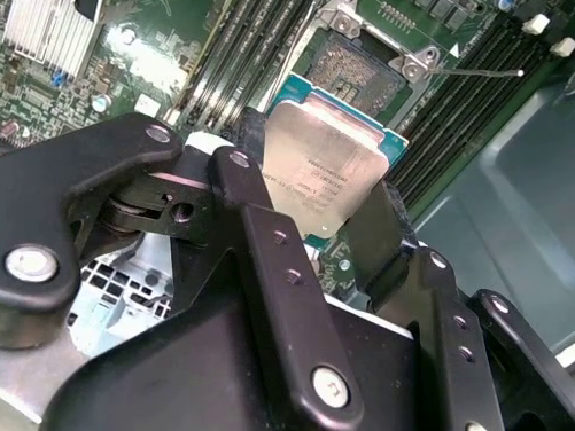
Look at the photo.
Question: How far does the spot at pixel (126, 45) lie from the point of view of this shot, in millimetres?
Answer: 254

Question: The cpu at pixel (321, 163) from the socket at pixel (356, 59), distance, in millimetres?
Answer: 129

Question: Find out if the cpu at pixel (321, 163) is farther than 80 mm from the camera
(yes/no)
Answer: Yes

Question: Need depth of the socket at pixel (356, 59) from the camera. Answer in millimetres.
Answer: 251

